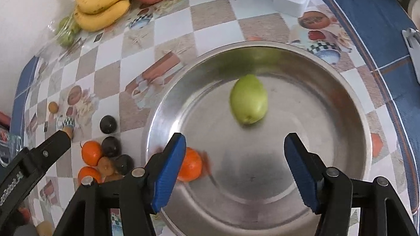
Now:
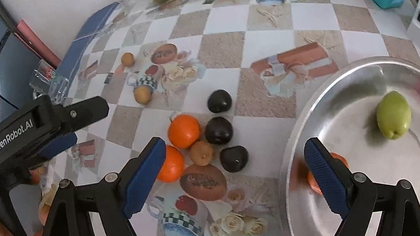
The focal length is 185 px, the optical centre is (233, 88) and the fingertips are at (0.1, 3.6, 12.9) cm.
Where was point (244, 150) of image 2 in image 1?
[128, 157]
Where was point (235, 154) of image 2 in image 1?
[122, 161]
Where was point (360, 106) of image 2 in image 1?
[211, 98]
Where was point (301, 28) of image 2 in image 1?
[160, 42]
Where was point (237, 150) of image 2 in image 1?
[123, 158]
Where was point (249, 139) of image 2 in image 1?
[131, 147]
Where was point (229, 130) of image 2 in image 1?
[115, 144]
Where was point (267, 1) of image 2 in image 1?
[137, 24]
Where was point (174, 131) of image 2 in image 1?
[84, 154]
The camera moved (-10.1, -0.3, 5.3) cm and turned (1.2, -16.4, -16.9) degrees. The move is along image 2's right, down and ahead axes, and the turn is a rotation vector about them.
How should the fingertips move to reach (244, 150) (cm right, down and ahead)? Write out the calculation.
In image 1: (128, 157)
Lens distortion: too large to triangulate
Estimated depth ≈ 16.3 cm
Right of the camera ≈ 1.0 cm
Down from the camera ≈ 5.7 cm
From the fingertips = (right, down, depth) - fingertips = (1.0, 5.7, 16.3) - (0.1, 3.6, 12.9) = (0.9, 2.1, 3.4) cm
Between the fingers? no
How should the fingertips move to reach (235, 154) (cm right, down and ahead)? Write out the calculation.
In image 1: (122, 161)
Lens distortion: too large to triangulate
Estimated depth ≈ 15.7 cm
Right of the camera ≈ 0.2 cm
Down from the camera ≈ 5.9 cm
From the fingertips = (right, down, depth) - fingertips = (0.2, 5.9, 15.7) - (0.1, 3.6, 12.9) = (0.1, 2.3, 2.8) cm
Between the fingers? no
